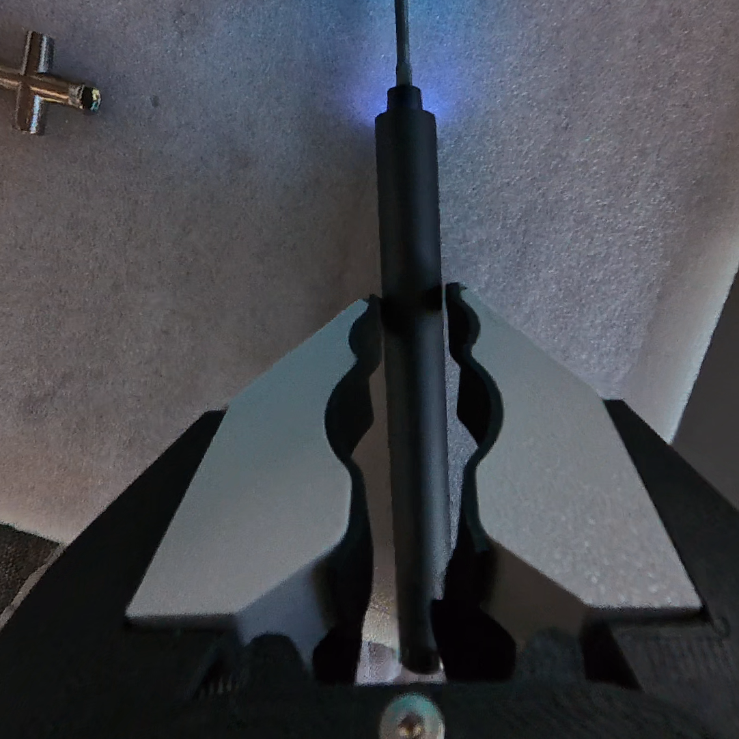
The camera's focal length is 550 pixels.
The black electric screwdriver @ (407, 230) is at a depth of 14.0 centimeters.
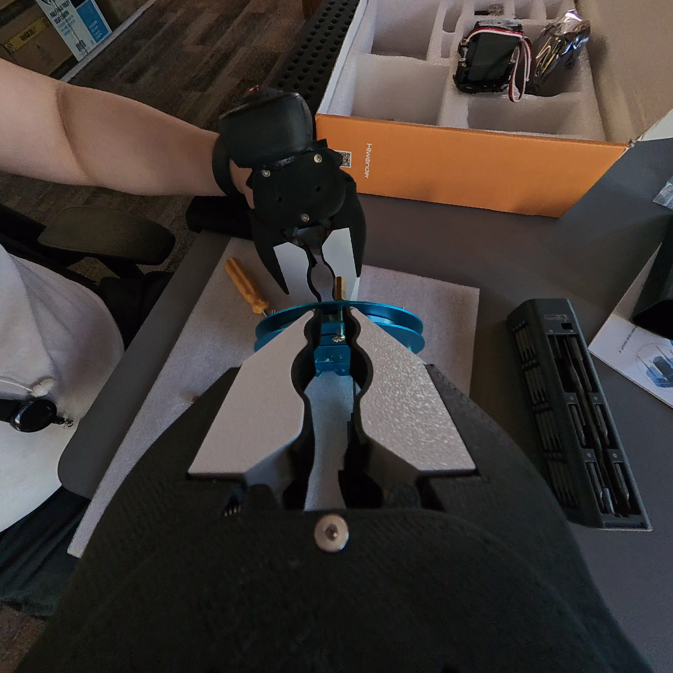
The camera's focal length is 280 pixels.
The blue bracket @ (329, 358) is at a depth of 19.8 centimeters.
